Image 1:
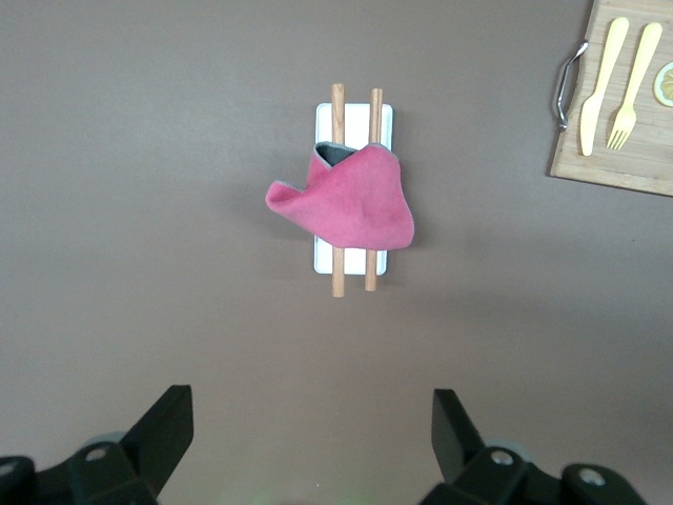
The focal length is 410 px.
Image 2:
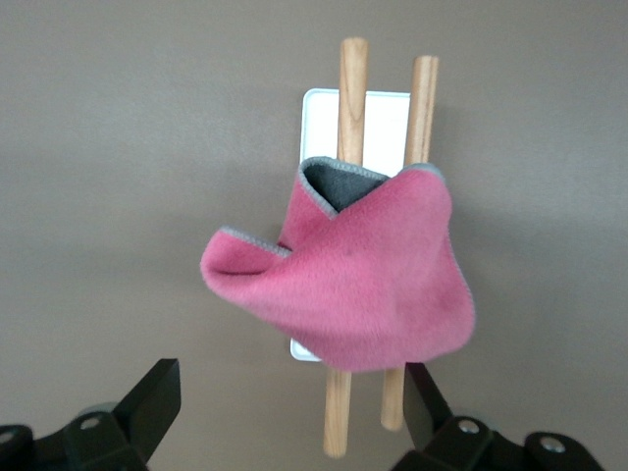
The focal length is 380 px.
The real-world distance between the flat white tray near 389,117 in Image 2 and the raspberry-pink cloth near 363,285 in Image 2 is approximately 18.0 cm.
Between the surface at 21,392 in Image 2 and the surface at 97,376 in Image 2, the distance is 7.9 cm.
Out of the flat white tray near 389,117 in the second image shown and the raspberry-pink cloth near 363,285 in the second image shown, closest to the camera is the raspberry-pink cloth.
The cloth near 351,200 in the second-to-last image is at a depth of 45.3 cm.
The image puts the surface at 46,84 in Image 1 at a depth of 57.7 cm.
